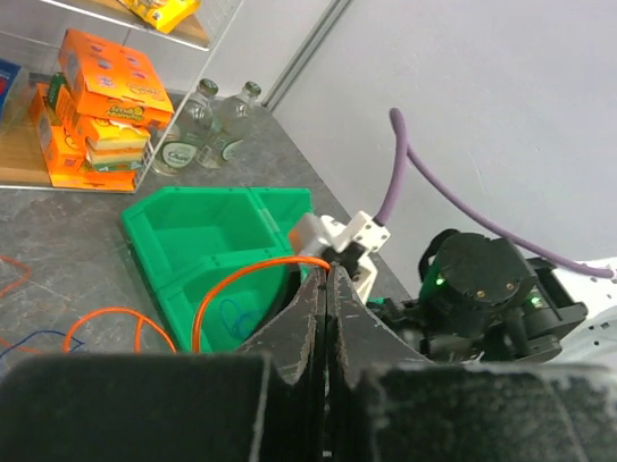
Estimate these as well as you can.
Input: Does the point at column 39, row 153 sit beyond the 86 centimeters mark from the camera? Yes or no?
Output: no
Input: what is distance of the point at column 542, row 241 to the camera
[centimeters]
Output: 79.3 centimeters
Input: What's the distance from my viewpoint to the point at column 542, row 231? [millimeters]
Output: 791 millimeters
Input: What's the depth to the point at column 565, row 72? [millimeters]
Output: 733 millimeters
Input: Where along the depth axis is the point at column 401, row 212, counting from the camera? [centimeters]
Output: 94.4 centimeters
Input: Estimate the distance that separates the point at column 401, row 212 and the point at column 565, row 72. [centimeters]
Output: 39.9 centimeters
